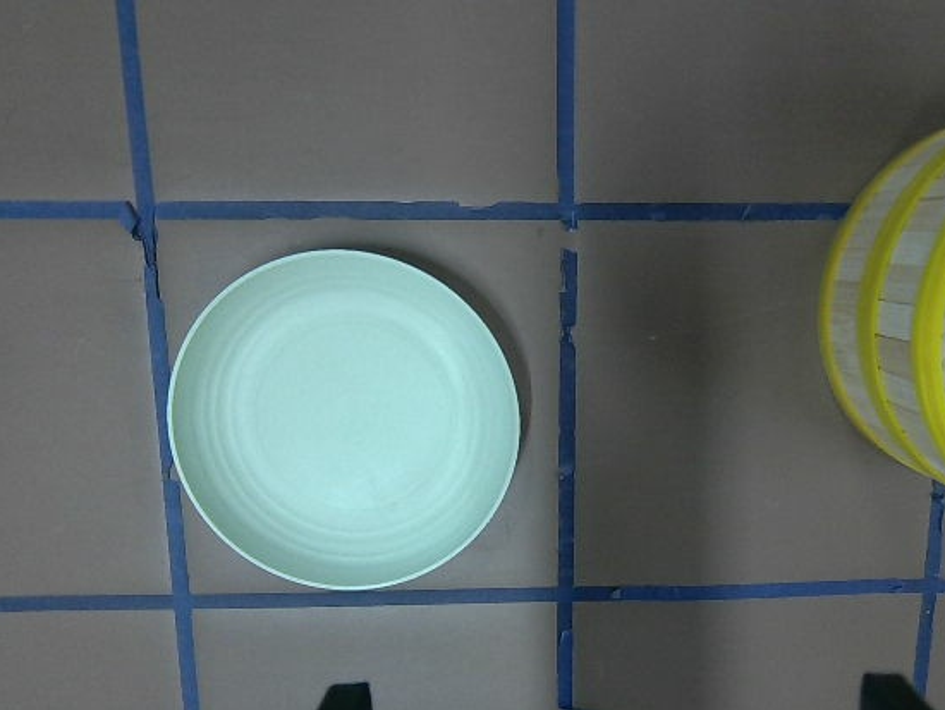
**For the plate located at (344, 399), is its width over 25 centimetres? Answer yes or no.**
No.

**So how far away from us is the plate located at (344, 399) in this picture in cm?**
48.0 centimetres.

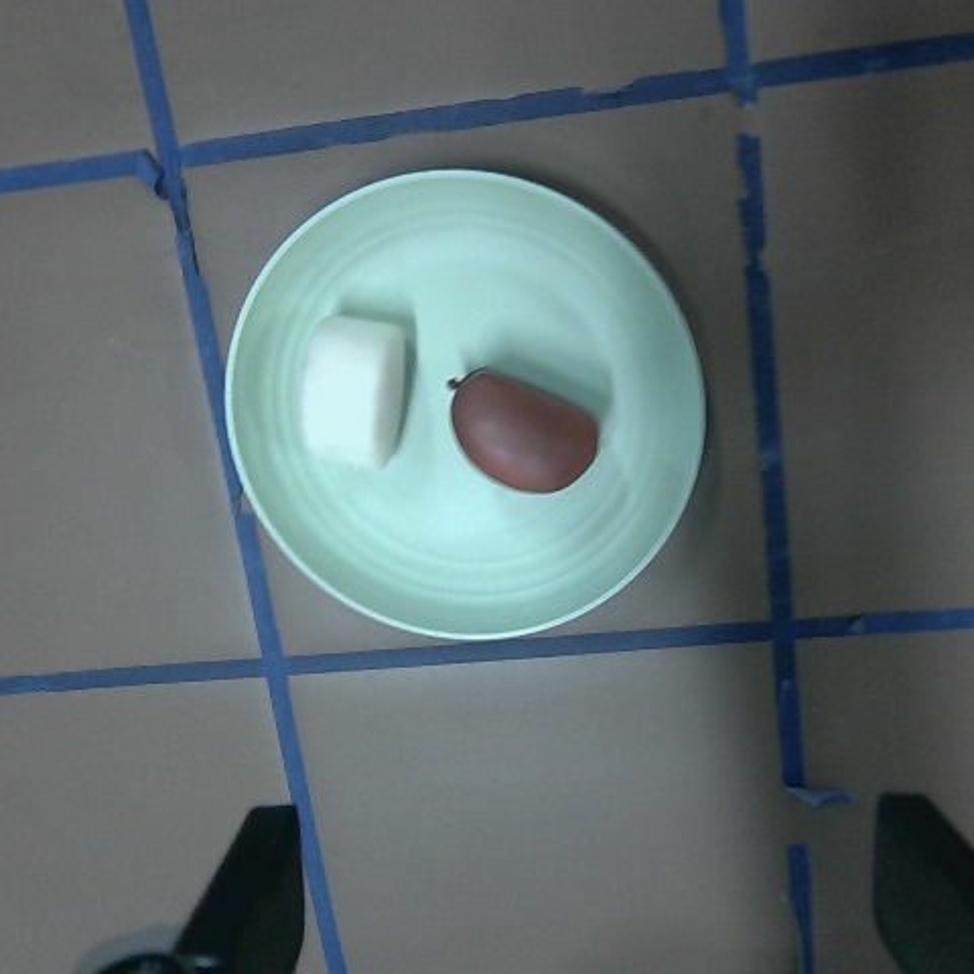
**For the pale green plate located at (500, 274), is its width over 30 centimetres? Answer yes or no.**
No.

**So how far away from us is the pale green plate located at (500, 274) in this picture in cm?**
35.0 centimetres.

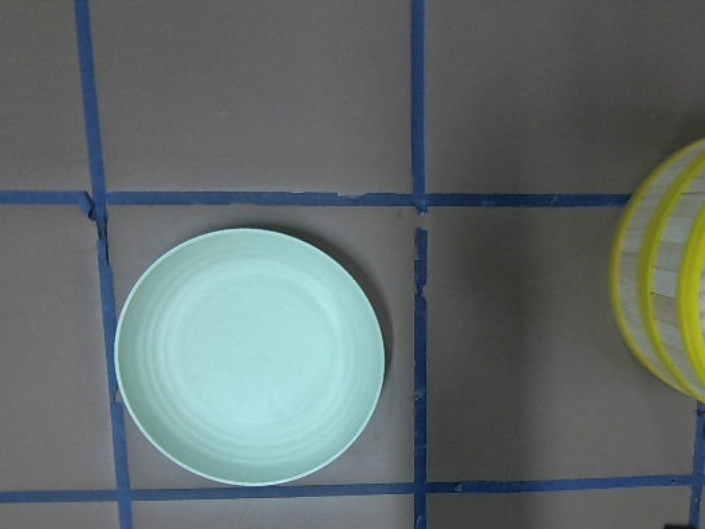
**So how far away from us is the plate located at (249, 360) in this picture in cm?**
49.3 centimetres.

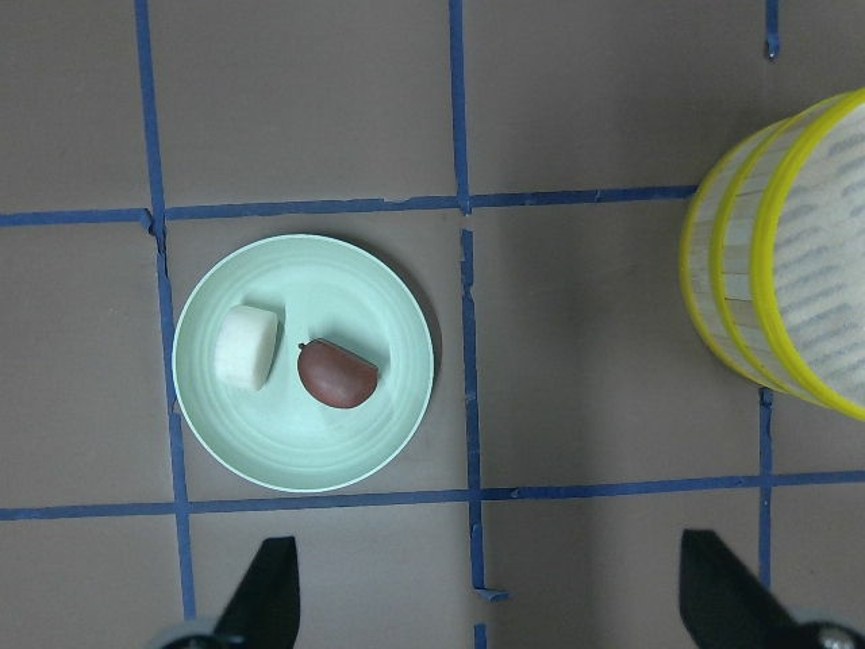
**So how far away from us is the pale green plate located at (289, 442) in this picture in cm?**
50.8 centimetres.

